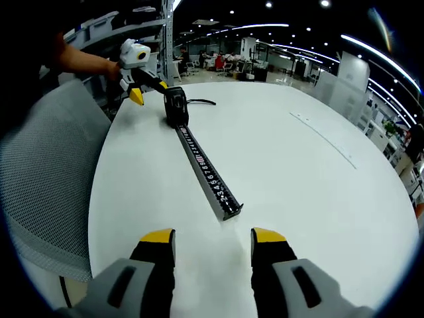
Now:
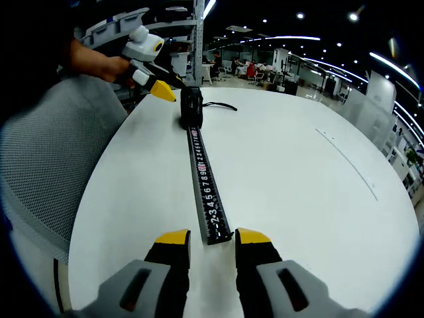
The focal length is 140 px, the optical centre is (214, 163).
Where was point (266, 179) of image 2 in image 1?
[255, 161]
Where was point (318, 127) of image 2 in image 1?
[292, 111]
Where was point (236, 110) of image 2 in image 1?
[215, 104]
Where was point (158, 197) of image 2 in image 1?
[167, 192]
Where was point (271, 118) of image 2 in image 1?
[248, 108]
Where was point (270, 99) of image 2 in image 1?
[245, 89]
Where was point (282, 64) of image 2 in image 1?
[250, 52]
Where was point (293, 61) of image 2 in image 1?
[261, 48]
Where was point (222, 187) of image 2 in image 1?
[220, 173]
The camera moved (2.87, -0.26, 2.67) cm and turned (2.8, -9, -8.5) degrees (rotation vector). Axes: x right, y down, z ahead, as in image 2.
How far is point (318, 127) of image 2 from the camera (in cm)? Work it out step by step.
Match in image 1: (292, 111)
Lens distortion: too large to triangulate
Depth by eye ~ 36.9 cm
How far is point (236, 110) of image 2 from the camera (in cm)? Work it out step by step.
Match in image 1: (215, 104)
Lens distortion: too large to triangulate
Depth by eye ~ 38.2 cm
